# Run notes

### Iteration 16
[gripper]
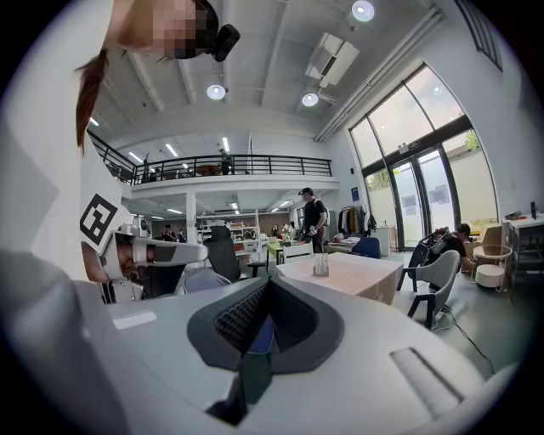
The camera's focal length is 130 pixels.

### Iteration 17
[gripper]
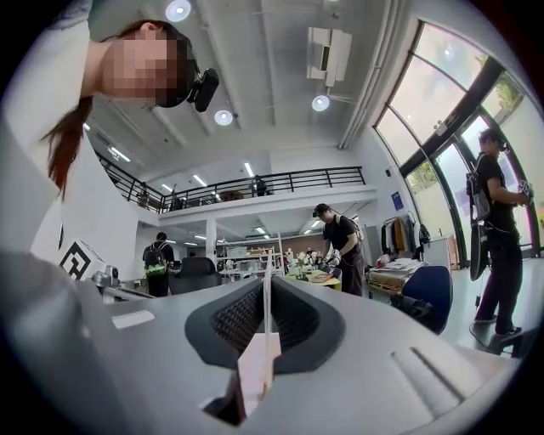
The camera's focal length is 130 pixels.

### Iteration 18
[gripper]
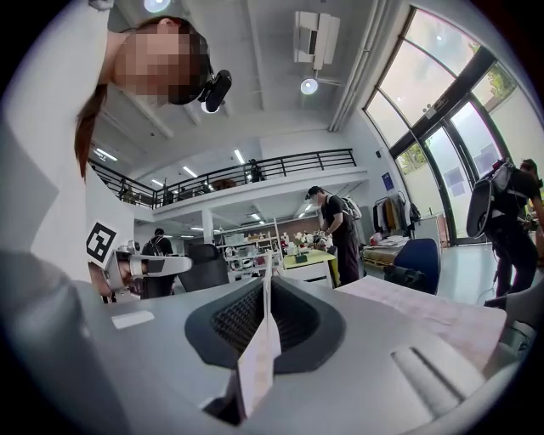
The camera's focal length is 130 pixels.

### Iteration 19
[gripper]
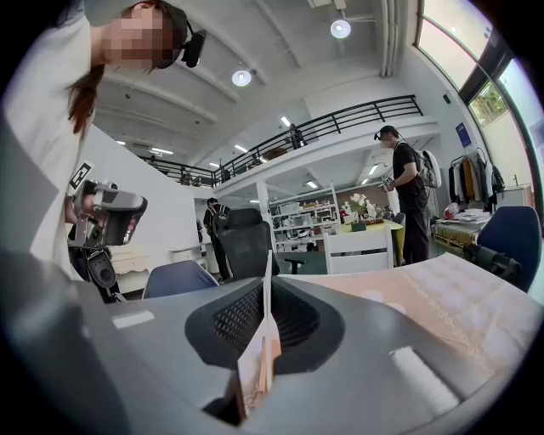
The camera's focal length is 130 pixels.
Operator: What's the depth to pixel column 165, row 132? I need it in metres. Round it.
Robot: ~4.5 m
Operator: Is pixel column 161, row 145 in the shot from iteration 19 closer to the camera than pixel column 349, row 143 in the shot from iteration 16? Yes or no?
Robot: No
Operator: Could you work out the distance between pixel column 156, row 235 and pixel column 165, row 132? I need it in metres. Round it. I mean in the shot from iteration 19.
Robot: ~5.9 m
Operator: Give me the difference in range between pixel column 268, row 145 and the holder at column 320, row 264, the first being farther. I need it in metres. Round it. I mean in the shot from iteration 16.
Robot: ~3.9 m
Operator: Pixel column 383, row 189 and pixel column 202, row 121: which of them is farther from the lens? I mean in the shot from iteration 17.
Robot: Pixel column 202, row 121
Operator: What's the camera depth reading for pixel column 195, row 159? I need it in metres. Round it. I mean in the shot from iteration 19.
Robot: ~6.3 m
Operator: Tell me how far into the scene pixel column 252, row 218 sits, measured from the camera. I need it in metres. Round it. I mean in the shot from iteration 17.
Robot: ~4.8 m
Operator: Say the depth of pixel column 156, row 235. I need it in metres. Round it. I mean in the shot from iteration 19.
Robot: ~1.8 m
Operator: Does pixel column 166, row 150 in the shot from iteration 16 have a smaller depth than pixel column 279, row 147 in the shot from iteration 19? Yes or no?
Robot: No
